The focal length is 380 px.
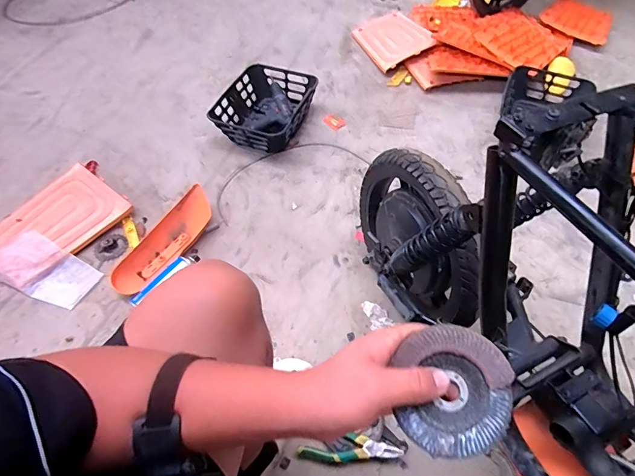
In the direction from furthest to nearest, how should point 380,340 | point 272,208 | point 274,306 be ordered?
point 272,208
point 274,306
point 380,340

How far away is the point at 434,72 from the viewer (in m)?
1.459

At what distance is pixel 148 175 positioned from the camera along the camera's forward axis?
1.289 m

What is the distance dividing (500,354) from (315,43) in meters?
1.842

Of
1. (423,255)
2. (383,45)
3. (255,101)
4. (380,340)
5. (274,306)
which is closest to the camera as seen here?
(380,340)

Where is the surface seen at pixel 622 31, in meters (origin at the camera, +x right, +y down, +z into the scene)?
(1.454, -0.987, 1.725)

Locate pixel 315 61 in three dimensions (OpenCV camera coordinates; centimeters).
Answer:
(-0.3, -78.6, 171.1)

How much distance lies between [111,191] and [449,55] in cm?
133.6

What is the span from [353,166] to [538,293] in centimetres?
67.4

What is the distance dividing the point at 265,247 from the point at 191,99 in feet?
2.560

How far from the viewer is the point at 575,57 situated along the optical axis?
5.081 ft

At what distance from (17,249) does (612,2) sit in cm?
282.5

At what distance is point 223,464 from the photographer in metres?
0.453

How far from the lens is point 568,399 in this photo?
20.10 inches

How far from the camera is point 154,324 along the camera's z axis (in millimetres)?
412

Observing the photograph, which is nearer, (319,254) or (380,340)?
(380,340)

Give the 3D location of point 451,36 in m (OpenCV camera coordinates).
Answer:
(0.567, -0.852, 1.578)

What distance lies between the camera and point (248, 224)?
1.149 metres

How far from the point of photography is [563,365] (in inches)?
21.71

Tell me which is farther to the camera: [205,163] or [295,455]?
[205,163]

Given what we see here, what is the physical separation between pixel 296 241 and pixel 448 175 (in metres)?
0.547

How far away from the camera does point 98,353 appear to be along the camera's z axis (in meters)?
0.344

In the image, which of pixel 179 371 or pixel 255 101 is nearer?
pixel 179 371
